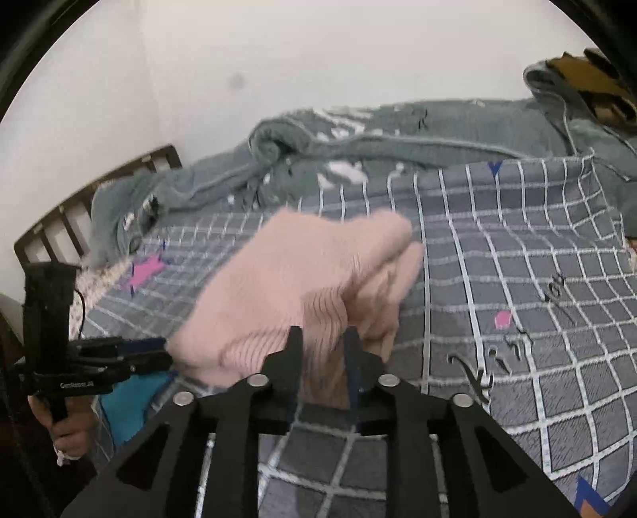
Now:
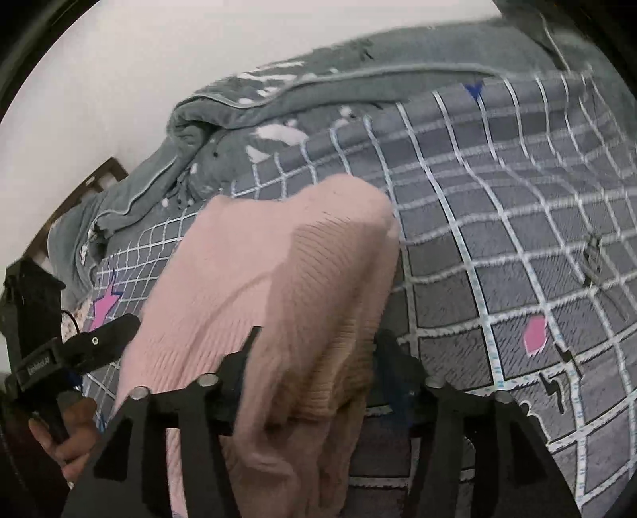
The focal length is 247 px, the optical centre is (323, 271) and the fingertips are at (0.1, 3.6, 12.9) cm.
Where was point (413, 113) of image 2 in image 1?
[448, 178]
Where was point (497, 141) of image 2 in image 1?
[505, 207]
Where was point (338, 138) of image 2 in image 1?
[391, 186]
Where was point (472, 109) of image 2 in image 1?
[490, 182]
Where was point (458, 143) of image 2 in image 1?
[476, 206]
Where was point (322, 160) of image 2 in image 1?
[375, 199]
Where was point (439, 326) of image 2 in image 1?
[443, 305]
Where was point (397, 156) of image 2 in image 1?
[431, 208]
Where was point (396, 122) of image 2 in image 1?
[435, 182]
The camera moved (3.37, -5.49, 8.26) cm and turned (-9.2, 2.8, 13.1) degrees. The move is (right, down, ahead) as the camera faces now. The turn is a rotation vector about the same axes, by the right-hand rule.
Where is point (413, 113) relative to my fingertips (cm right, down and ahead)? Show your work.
Match in image 1: (448, 178)
Lens distortion: too large to triangulate
Estimated depth ≈ 20.4 cm
Right of the camera ≈ 9.4 cm
Down from the camera ≈ -16.4 cm
From the fingertips = (right, down, depth) - fingertips = (9.4, -16.4, 20.4) - (0.1, 3.6, 12.9) = (9.3, -20.0, 7.5) cm
Between the fingers? no
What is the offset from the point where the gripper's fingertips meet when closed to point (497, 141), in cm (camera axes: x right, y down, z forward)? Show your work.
Match in image 1: (505, 207)
Lens distortion: significant, but it mostly cancels in the depth
Corrected for the turn = (505, 207) rotated by (9.2, -2.8, -13.1) degrees = (475, 125)
Shift in x = 475 - 497 = -22 px
Pixels from centre = 475 - 323 = 152 px
Depth = (focal length * move right - pixels from centre * move ahead) / shift = (247 * 3.37 - 152 * 8.26) / (-22) = (832.39 - 1255.52) / (-22) = -423.13 / (-22) = 19.2 cm
Right of the camera ≈ 19.1 cm
Down from the camera ≈ -14.4 cm
From the fingertips = (right, down, depth) - fingertips = (19.1, -14.4, 19.2) - (0.1, 3.6, 12.9) = (19.0, -18.0, 6.3) cm
Between the fingers? no
